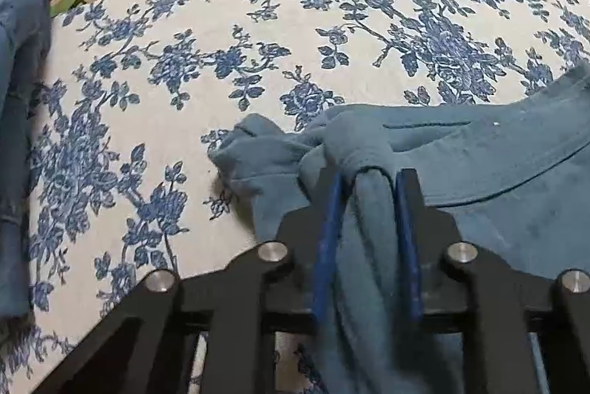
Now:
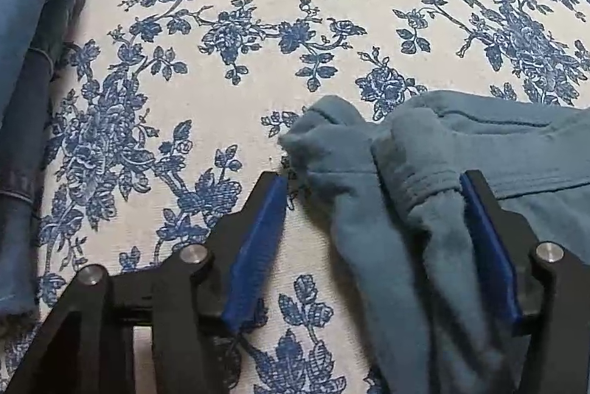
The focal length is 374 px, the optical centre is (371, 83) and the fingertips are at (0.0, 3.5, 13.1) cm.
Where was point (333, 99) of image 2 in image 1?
[255, 116]
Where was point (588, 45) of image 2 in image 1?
[509, 41]
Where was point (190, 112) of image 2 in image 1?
[143, 136]
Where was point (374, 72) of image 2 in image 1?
[296, 89]
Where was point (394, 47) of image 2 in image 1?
[315, 63]
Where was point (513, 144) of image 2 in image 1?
[425, 148]
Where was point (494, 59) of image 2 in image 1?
[409, 65]
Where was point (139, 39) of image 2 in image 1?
[99, 76]
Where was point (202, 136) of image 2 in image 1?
[153, 156]
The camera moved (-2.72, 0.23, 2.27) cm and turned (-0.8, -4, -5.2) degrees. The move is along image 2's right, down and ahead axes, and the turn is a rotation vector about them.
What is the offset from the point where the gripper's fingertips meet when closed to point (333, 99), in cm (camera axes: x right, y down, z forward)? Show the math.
In image 1: (255, 116)
Lens distortion: too large to triangulate
Depth ≈ 14.2 cm
Right of the camera = (x - centre x) * depth / focal length = (333 - 371) * 14.2 / 374 = -1.4 cm
Down from the camera = (y - centre y) * depth / focal length = (99 - 83) * 14.2 / 374 = 0.6 cm
From the fingertips = (right, down, depth) - fingertips = (-1.4, 0.6, 14.2) - (0.0, 3.5, 13.1) = (-1.4, -2.9, 1.1) cm
Between the fingers? no
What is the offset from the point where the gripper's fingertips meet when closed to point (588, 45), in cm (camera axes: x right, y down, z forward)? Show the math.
In image 1: (509, 41)
Lens distortion: too large to triangulate
Depth ≈ 21.6 cm
Right of the camera ≈ 14.3 cm
Down from the camera ≈ -2.5 cm
From the fingertips = (right, down, depth) - fingertips = (14.3, -2.5, 21.6) - (0.0, 3.5, 13.1) = (14.3, -6.0, 8.5) cm
Between the fingers? no
